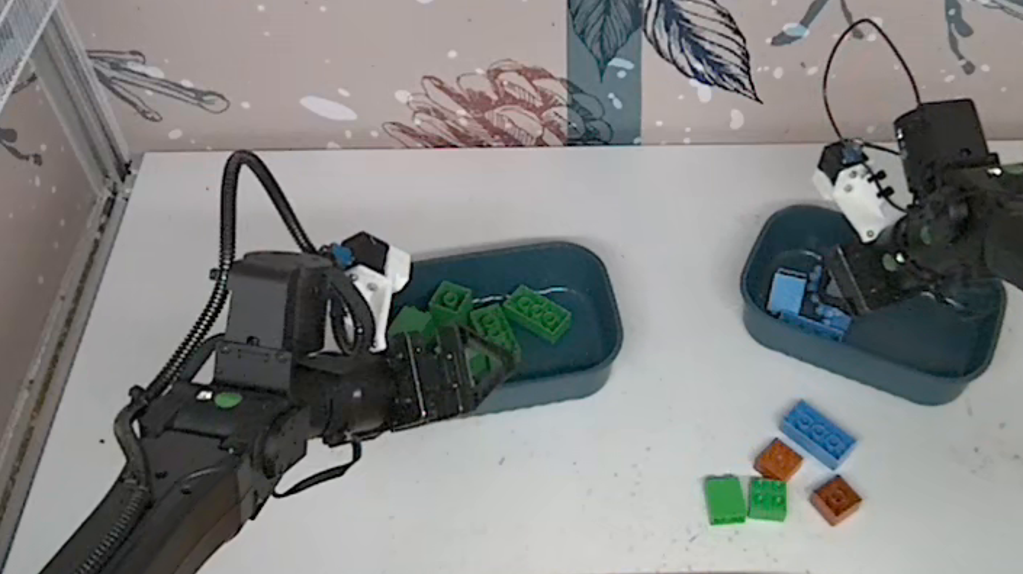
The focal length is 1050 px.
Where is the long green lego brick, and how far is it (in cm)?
(531, 306), 108.6 cm
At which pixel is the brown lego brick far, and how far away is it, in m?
(833, 499), 0.946 m
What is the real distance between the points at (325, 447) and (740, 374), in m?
0.48
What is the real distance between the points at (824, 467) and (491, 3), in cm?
59.4
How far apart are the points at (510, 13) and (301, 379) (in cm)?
58.5
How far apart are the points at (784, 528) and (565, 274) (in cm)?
32.2
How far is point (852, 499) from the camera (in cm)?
94.6
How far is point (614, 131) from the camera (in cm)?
127.7
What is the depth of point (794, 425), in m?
0.99
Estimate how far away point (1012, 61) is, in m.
1.21
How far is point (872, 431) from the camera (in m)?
1.01
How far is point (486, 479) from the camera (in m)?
0.99
